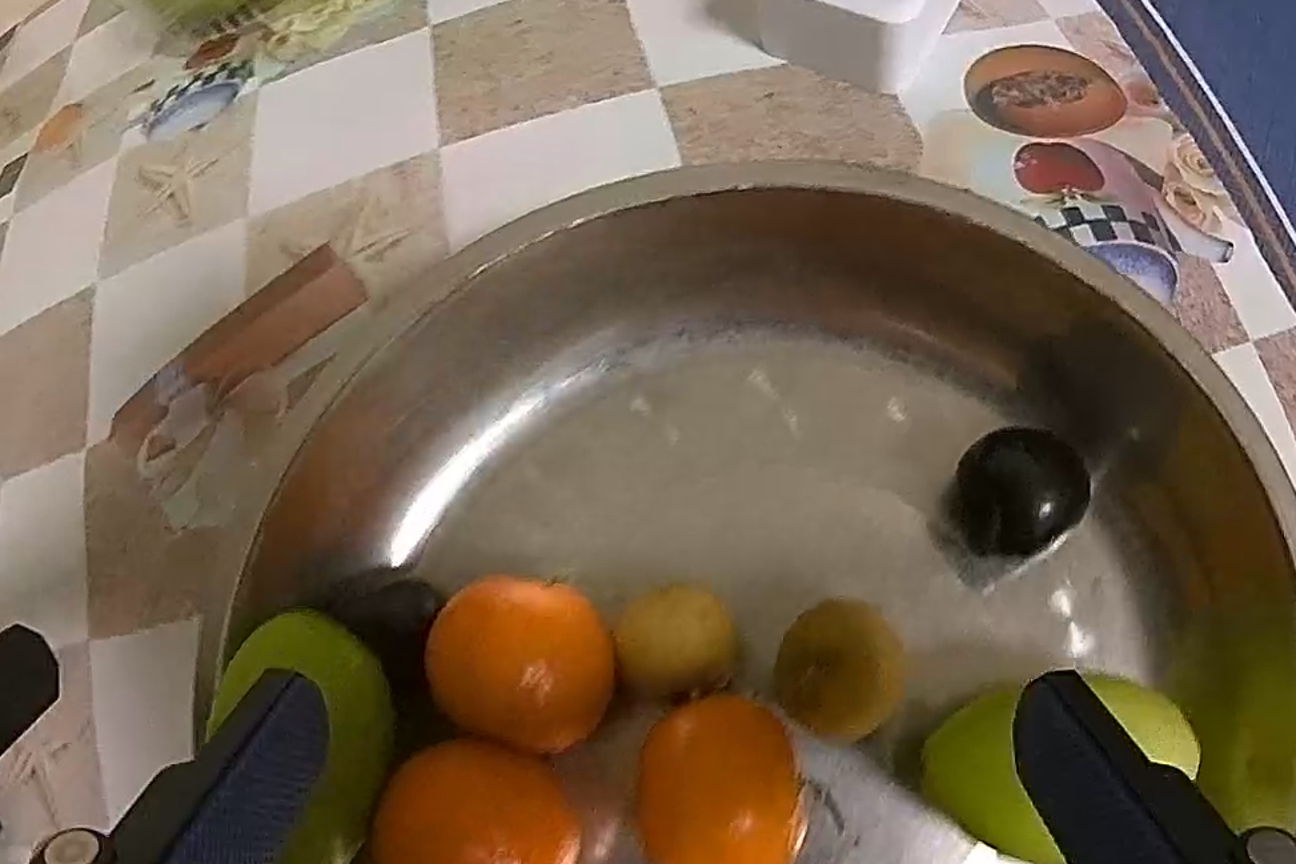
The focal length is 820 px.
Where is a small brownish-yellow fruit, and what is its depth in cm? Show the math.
Position in the image: (671, 631)
Endpoints: (616, 649), (736, 633)
Size in pixels = sqrt((736 - 616)**2 + (649 - 633)**2) = 121 px
Physical size ~ 2.2 cm
Distance from the camera = focal length * physical size / size in pixels = 820 * 2.2 / 121 = 14.9 cm
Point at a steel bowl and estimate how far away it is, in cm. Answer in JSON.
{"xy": [731, 378], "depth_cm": 18.3}
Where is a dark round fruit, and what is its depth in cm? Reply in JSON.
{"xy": [1019, 481], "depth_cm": 14.8}
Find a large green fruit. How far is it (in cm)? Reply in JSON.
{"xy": [303, 643], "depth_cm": 13.4}
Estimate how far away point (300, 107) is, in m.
0.24
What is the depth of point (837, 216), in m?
0.17
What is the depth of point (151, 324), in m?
0.22
